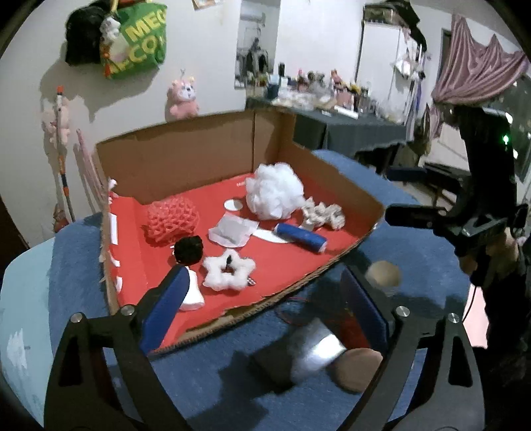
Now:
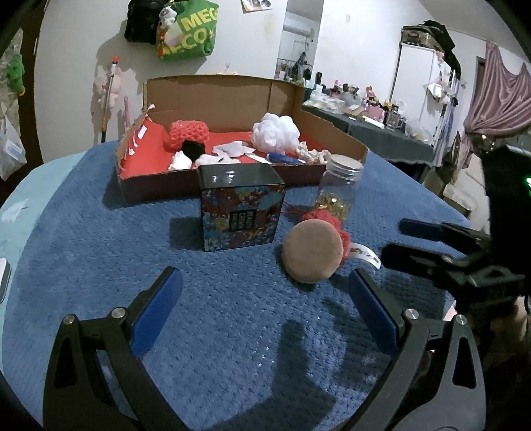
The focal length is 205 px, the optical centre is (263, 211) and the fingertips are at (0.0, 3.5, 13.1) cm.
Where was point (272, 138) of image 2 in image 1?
[277, 207]
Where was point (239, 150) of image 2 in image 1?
[243, 232]
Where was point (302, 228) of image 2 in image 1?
[354, 359]
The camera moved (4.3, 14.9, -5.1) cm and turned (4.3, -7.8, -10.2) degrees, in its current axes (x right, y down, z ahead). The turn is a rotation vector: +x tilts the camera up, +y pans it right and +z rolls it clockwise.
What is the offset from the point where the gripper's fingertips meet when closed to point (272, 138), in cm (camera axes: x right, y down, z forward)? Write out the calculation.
Same point in image 1: (277, 207)
Lens distortion: small
Without the rotation = (277, 207) rotated by (-4.3, 7.8, 10.2) degrees = (305, 228)
Disparity in y = 228 - 138 = 90 px
Pixels from centre = 228 - 211 = 17 px
Depth = (focal length × move down - pixels from centre × move ahead) / disparity = (205 × 14.9 - 17 × (-5.1)) / 90 = (3054.5 - (-86.7)) / 90 = 3141.2 / 90 = 34.9 cm
Right of the camera ≈ 1.7 cm
Down from the camera ≈ -13.1 cm
Offset = (right, down, depth) - fingertips = (1.7, -13.1, 34.9) - (0.0, 3.5, 13.1) = (1.7, -16.6, 21.8) cm
Between the fingers? no
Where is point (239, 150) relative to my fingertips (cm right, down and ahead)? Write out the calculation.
Same point in image 1: (243, 232)
Lens distortion: small
Without the rotation = (243, 232) rotated by (-4.3, 7.8, 10.2) degrees = (266, 246)
Disparity in y = 246 - 150 = 96 px
Pixels from centre = 246 - 211 = 35 px
Depth = (focal length × move down - pixels from centre × move ahead) / disparity = (205 × 14.9 - 35 × (-5.1)) / 96 = (3054.5 - (-178.5)) / 96 = 3233 / 96 = 33.7 cm
Right of the camera ≈ -4.0 cm
Down from the camera ≈ -10.4 cm
Offset = (right, down, depth) - fingertips = (-4.0, -10.4, 33.7) - (0.0, 3.5, 13.1) = (-4.0, -13.9, 20.6) cm
Between the fingers? no
